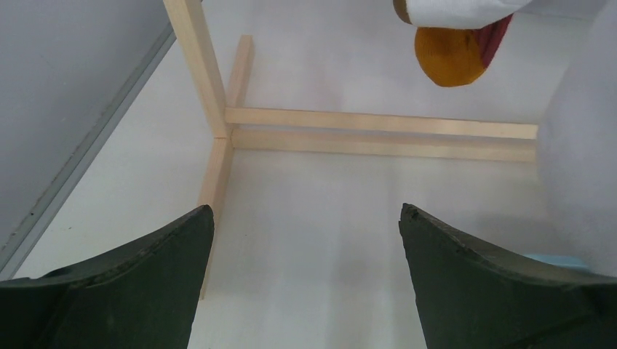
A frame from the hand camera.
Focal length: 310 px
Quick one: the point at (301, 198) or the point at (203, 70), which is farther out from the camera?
The point at (301, 198)
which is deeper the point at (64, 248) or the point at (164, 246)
The point at (64, 248)
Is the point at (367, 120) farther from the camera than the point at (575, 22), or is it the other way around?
The point at (575, 22)
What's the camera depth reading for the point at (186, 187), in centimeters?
26.2 centimeters
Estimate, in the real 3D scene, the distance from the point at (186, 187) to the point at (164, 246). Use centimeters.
17.4 centimeters
